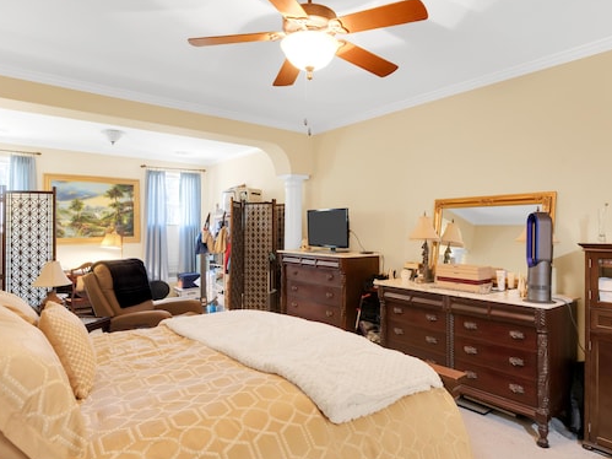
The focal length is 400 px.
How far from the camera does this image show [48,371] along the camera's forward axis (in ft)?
3.54

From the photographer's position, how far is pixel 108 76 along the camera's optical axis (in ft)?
10.9

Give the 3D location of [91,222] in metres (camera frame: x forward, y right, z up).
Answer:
(6.29, -3.46, 0.11)

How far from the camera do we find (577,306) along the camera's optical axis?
2.92 meters

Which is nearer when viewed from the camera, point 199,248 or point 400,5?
point 400,5

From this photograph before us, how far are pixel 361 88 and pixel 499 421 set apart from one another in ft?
9.56

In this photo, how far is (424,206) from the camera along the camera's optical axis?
385 centimetres

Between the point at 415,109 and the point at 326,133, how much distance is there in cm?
126

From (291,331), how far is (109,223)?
5.40 meters

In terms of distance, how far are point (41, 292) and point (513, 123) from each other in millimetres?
4981

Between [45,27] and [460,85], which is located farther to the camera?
[460,85]

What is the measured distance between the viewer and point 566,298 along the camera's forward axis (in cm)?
283

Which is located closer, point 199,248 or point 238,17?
point 238,17

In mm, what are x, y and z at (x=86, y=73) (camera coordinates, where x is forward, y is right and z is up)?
(3225, -1798, 1277)

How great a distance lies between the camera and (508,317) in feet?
8.86

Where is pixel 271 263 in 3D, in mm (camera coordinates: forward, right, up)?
(5173, -454, -445)

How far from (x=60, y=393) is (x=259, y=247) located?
417cm

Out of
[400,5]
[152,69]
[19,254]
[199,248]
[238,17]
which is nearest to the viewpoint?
[400,5]

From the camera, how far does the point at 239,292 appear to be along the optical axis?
523cm

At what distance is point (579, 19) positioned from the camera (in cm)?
249

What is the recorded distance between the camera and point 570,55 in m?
2.91

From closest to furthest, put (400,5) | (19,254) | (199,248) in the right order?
(400,5) → (19,254) → (199,248)

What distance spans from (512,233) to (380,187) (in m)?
1.42
